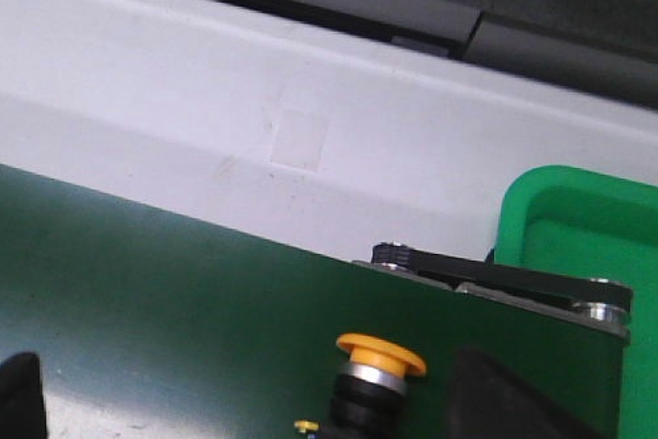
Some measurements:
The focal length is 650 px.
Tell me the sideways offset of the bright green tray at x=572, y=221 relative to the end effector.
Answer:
7.2 inches right
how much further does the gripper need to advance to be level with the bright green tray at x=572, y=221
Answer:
~10.2 inches
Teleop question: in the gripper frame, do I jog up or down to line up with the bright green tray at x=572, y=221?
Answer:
down
